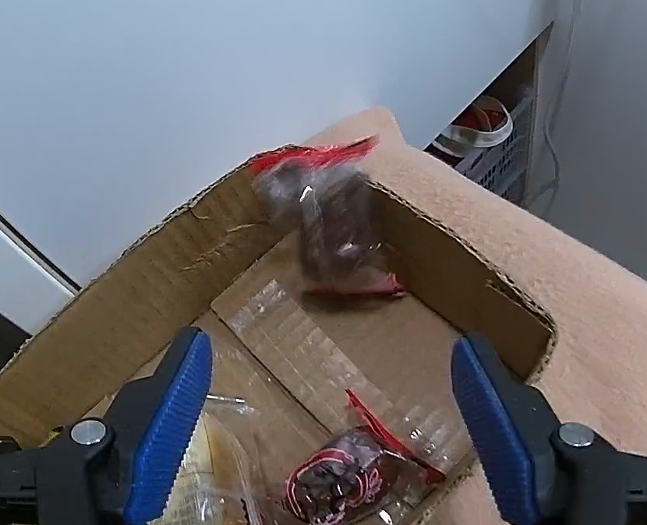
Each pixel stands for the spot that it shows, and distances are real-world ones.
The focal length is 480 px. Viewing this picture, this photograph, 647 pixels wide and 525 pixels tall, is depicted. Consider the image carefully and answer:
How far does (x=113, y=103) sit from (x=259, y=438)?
0.608 ft

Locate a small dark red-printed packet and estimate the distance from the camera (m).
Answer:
[340,484], 0.164 m

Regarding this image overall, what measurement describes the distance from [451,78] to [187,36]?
0.964 feet

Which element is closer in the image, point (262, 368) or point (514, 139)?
point (262, 368)

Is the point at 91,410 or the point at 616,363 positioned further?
the point at 91,410

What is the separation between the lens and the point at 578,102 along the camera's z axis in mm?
615

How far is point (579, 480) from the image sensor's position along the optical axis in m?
0.063

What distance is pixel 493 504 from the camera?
0.588 feet

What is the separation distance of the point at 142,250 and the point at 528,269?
19.4 centimetres

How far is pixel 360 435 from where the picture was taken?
17.8cm

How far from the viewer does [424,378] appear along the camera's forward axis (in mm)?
215

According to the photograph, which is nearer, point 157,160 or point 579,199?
point 157,160

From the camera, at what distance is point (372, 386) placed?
218 mm

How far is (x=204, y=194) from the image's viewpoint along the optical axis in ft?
0.754

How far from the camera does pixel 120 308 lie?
0.753 ft

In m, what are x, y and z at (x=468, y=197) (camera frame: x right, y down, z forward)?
(0.083, -0.036, 0.265)

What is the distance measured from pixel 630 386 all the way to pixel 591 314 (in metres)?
0.042

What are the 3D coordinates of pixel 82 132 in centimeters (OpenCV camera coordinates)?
(-12.7, -6.6, 22.2)
